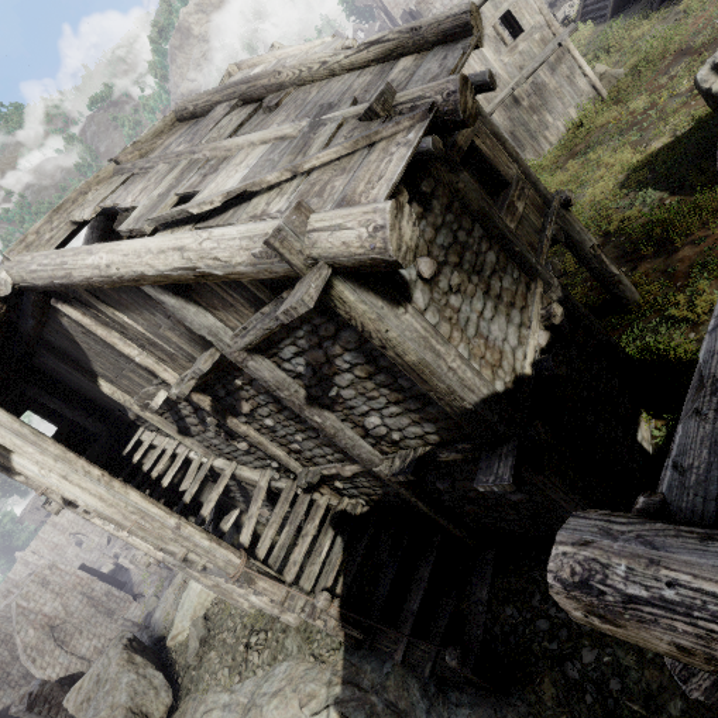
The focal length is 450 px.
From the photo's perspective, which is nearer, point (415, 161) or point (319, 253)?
point (319, 253)

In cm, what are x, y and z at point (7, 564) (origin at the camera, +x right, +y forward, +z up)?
(-5687, 7093, -3333)

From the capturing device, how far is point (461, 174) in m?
6.06

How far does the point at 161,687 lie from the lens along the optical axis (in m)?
12.3

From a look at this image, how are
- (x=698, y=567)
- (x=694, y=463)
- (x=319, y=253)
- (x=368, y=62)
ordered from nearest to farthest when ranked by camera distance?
1. (x=698, y=567)
2. (x=694, y=463)
3. (x=319, y=253)
4. (x=368, y=62)

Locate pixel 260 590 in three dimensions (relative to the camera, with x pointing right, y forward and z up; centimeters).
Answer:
(-179, 794, -418)

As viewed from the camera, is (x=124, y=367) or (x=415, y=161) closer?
(x=415, y=161)

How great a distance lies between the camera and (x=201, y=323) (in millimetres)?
6012

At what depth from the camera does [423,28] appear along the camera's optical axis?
6.80 metres

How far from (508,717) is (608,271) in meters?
7.71

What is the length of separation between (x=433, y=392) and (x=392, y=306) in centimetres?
110

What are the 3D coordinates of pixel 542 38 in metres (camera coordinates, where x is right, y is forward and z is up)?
(6.23, 16.00, 10.88)

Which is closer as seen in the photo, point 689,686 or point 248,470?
point 689,686

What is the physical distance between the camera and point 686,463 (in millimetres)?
1582

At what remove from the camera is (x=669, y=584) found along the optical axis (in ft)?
4.13

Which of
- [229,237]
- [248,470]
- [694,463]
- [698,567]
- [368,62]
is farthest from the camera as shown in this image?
[248,470]

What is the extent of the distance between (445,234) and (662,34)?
58.7ft

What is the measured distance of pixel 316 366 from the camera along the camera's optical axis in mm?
5849

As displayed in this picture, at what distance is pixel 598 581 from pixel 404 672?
803 centimetres

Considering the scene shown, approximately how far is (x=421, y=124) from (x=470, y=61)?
551 inches

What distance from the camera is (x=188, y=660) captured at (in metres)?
12.9

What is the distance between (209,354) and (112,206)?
11.1 feet

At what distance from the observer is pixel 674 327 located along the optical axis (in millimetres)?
8292
